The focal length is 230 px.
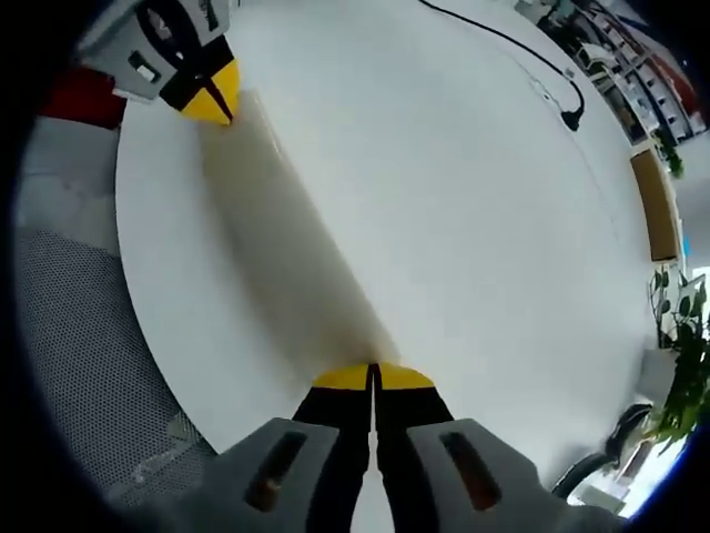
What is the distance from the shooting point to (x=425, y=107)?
0.601 ft

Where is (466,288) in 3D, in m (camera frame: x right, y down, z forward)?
(0.075, 0.021, 0.165)

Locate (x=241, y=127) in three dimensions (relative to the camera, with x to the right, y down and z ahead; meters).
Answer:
(-0.110, -0.116, 0.160)

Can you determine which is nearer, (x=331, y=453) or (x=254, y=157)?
(x=331, y=453)

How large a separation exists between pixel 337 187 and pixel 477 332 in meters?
0.152

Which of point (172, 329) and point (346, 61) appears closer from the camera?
point (172, 329)

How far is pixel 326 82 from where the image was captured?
0.576 feet

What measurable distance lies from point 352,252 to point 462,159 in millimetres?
126

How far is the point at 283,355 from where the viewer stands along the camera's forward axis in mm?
144

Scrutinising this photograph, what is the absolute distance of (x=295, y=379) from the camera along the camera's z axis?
0.143 m

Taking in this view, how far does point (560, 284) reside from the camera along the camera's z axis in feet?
0.586

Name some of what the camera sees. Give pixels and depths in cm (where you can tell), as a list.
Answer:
- plant (688, 366)
- cable (571, 119)
- strip (294, 239): 15.5 cm
- brown box (655, 217)

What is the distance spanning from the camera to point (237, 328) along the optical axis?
0.469ft

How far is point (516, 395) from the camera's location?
15.9cm

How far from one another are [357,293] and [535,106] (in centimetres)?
34.9

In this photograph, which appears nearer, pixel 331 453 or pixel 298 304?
pixel 331 453

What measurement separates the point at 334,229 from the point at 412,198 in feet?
0.203

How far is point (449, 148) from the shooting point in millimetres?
179
